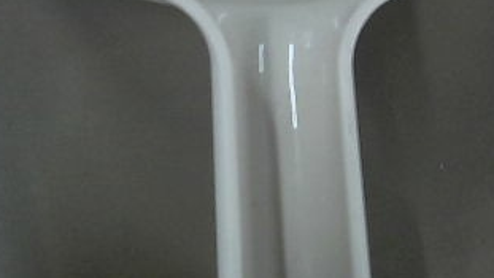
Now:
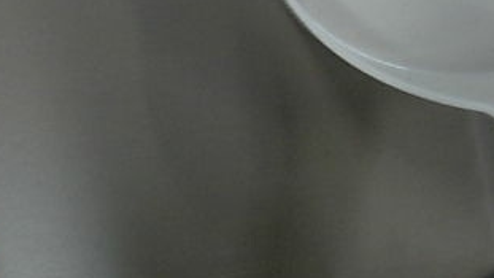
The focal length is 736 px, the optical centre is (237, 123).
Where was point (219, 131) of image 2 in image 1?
out of view
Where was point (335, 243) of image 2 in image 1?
[44, 247]
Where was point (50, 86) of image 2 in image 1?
out of view
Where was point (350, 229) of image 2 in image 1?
[65, 227]
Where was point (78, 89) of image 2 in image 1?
out of view
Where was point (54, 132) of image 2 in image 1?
out of view
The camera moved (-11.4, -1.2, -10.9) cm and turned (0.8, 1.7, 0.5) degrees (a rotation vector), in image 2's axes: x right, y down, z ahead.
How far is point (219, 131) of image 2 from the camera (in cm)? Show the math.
In image 1: out of view, so can't triangulate
Estimated depth: about 34.0 cm
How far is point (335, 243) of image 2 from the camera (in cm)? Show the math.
In image 1: (44, 247)
Lens distortion: small
With the camera's turn undone = (44, 247) rotated by (-0.8, -1.7, -0.5) degrees = (21, 260)
Shift in x = 21 - 335 = -314 px
Pixels from centre = 21 - 237 = -216 px
Depth = (focal length * move right - pixels from centre * move ahead) / shift = (736 * (-11.4) - (-216) * (-10.9)) / (-314) = (-8390.4 - 2354.4) / (-314) = -10744.8 / (-314) = 34.2 cm
